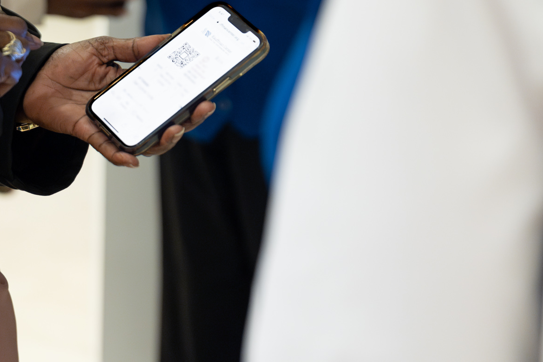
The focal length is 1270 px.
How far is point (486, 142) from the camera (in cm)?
65.7
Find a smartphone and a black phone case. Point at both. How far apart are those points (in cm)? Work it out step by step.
Smartphone: pixel (177, 77), depth ~ 95.3 cm
Black phone case: pixel (192, 102), depth ~ 94.4 cm
Difference across the image ~ 2.2 cm
Depth difference = 95.3 - 94.4 = 0.9 cm
Total distance = sqrt(difference across the image**2 + depth difference**2) = sqrt(2.2**2 + 0.9**2) = 2.4 cm
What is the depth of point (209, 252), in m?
1.405
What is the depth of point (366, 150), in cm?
66.4
